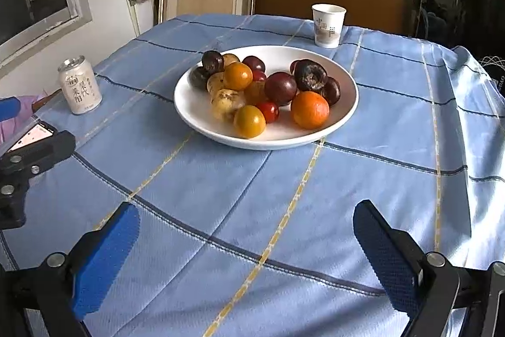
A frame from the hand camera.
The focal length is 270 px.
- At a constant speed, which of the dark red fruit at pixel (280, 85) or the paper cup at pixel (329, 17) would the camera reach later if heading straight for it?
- The paper cup
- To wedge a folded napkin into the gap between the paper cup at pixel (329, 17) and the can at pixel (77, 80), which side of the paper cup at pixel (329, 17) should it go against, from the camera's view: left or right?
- Left
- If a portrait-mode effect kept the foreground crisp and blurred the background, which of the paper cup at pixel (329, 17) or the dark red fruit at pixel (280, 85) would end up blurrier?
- The paper cup
